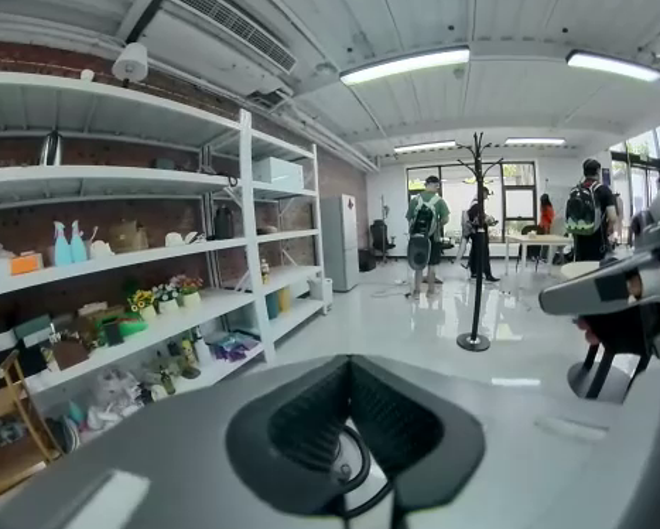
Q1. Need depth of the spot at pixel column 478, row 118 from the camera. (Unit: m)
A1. 2.71

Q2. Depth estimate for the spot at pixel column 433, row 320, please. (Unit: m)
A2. 2.06

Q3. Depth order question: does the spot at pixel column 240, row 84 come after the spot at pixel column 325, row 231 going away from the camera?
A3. No

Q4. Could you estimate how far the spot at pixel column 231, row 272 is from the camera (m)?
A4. 2.09

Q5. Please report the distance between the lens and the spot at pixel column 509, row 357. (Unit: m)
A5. 1.25

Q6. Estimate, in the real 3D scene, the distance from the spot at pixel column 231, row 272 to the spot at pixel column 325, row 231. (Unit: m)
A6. 1.56

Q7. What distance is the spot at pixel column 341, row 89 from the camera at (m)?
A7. 2.33

